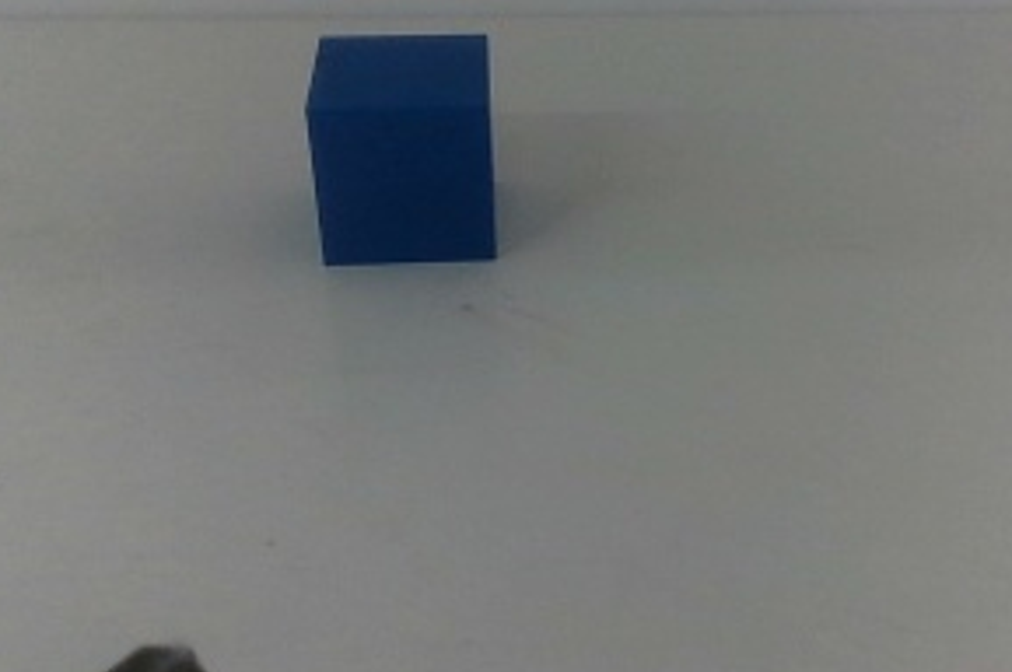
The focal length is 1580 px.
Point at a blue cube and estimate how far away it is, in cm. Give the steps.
Position in the image: (400, 85)
Edges: (395, 37), (404, 261)
Size in pixels = √((404 - 395)² + (261 - 37)²) = 224 px
Actual size ≈ 6.7 cm
Distance from the camera = focal length · actual size / size in pixels = 1580 · 6.7 / 224 = 47.3 cm
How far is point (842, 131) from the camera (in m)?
0.554
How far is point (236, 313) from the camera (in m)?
0.449
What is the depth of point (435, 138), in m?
0.448
